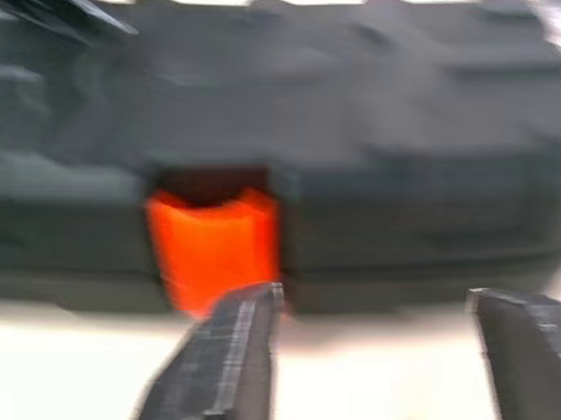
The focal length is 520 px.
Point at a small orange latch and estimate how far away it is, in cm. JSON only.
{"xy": [215, 250], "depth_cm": 13.3}
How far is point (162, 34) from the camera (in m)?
0.19
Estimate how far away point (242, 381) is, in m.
0.07
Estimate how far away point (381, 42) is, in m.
0.18
